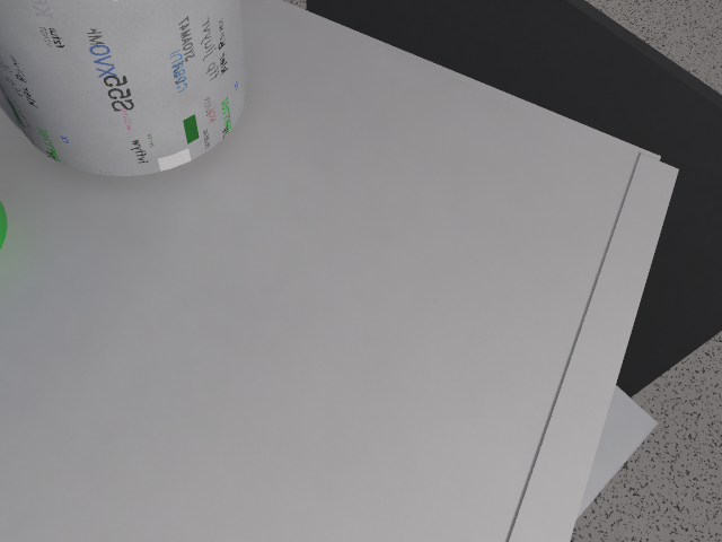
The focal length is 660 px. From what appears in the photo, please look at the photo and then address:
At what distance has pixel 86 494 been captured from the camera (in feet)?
0.623

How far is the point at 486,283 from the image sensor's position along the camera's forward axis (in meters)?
0.237

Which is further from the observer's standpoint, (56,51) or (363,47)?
(363,47)

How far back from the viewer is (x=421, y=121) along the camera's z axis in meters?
0.273

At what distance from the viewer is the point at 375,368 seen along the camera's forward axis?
21.7 centimetres

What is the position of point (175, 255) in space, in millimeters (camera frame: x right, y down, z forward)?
(-65, -5, 231)

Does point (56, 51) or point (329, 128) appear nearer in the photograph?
point (56, 51)

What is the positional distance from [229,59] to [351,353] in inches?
4.31

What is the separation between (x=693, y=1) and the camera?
2.503 meters

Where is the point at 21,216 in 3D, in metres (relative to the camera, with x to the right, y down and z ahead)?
(-0.120, -0.019, 0.233)

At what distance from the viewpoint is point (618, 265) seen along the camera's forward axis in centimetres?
24.6

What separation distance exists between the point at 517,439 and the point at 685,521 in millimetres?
1590

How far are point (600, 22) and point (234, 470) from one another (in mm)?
799

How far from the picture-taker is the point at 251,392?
0.687 feet

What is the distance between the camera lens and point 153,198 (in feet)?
0.794

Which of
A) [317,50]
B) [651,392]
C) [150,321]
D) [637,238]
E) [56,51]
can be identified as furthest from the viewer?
[651,392]

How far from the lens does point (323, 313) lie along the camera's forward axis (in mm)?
225

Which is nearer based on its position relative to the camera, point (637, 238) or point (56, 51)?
point (56, 51)

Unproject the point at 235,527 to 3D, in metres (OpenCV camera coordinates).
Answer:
(-0.036, 0.074, 0.189)

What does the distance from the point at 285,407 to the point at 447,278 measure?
74 millimetres

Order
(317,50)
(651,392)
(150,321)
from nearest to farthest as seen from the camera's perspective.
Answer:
(150,321), (317,50), (651,392)

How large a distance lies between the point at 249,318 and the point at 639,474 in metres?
1.598

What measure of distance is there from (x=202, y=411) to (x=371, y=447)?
5.4 cm
